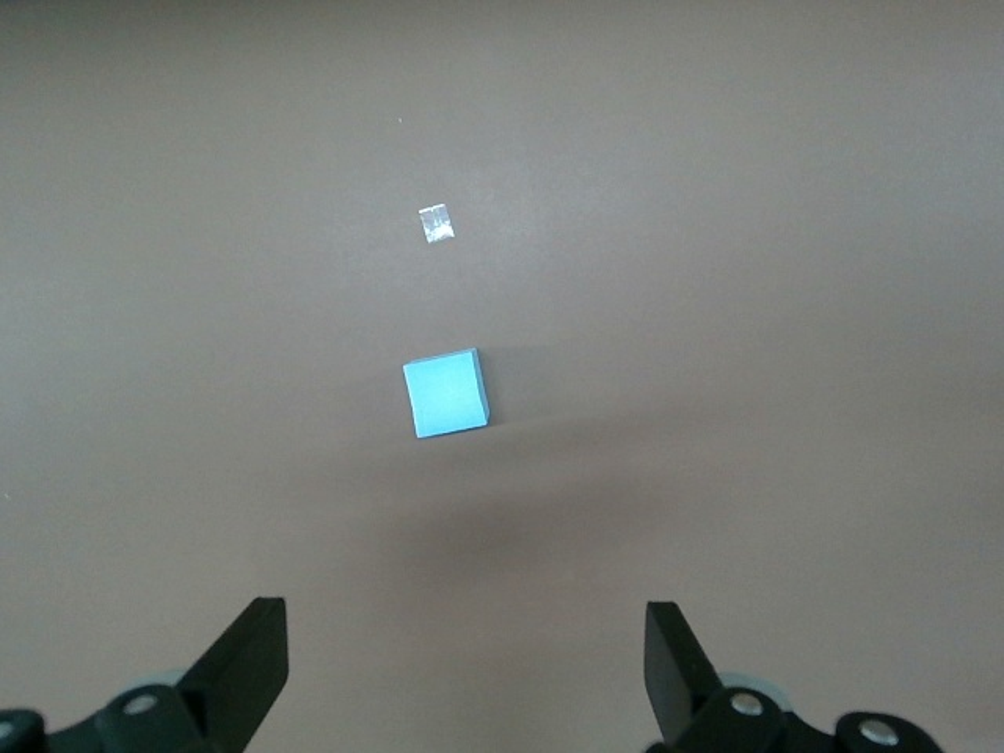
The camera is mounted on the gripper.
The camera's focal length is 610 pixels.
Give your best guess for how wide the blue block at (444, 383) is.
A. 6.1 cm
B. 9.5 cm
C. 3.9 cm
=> A
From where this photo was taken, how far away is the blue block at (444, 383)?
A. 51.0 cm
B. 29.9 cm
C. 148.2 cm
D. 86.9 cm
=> A
